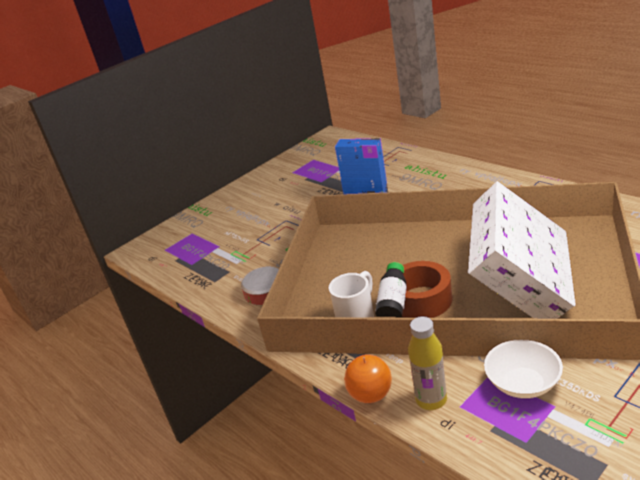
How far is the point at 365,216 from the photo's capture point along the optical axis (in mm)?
1432

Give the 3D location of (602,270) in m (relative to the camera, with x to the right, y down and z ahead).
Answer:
(0.492, 0.053, 1.172)

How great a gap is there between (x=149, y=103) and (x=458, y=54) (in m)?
2.96

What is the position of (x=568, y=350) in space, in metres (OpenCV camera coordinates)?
(0.374, 0.166, 1.012)

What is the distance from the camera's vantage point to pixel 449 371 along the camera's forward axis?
104.2cm

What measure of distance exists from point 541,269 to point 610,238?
267 millimetres

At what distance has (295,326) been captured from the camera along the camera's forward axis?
110.9 centimetres

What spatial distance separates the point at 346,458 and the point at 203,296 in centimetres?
66.5

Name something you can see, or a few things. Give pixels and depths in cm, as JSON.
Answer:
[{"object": "mug", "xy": [354, 302], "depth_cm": 111.3}]

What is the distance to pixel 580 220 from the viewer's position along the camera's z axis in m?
1.31

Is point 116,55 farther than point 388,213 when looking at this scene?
Yes

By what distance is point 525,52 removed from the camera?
389.8 cm

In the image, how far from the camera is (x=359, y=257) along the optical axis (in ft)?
4.40

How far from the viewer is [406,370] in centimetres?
106.1

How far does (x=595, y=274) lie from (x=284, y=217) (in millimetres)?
677

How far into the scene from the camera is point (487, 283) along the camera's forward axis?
1057 mm

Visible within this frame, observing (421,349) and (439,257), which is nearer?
(421,349)

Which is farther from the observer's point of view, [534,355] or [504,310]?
[504,310]
